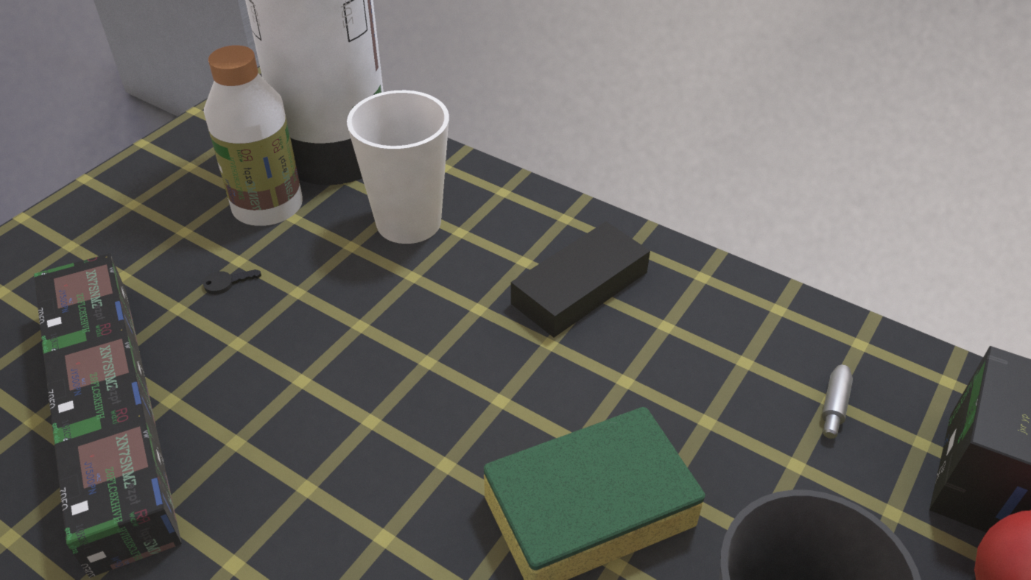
distance from the cup at pixel (405,168) to the block at pixel (579,278)?
Answer:
5.4 inches
Along the camera's depth axis, how much farther is the spot at pixel (454,98) than the key at pixel (227,280)?
Answer:
49.5 inches
is the cup at pixel (405,168) more distant from the lens than the box at pixel (101,419)
Answer:
yes
Please compute the straight-line distance between the key at pixel (227,280) and the box at pixel (101,419).
Answer:
5.9 inches
Compute the depth of the block at pixel (579,278) in camera coordinates.
Answer:
23.9 inches
From where this photo was taken, how far away is the spot at pixel (748,142)?
Answer:
70.1 inches
What distance separates the spot at pixel (356,76) from the camera?
Answer:
25.8 inches
Check whether the spot at pixel (301,488) lies at a greater depth than the spot at pixel (548,165).
Answer:
no
